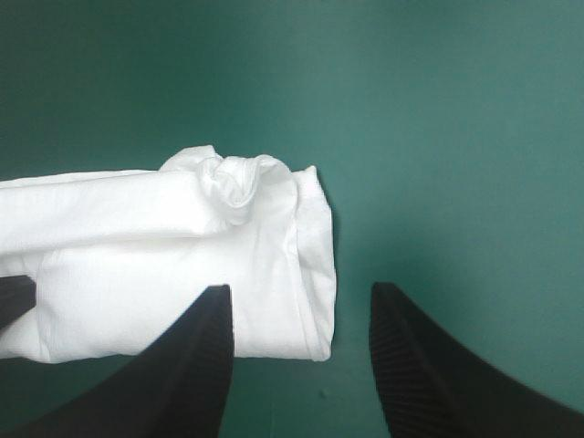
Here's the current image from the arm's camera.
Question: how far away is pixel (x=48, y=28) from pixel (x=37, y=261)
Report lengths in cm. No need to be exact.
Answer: 17 centimetres

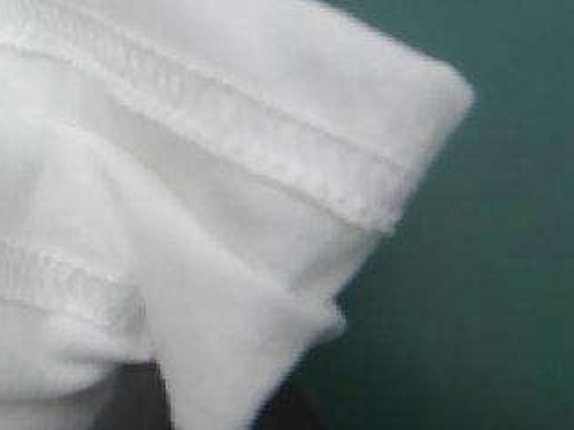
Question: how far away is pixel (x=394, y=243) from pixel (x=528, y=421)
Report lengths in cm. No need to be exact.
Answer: 3 centimetres

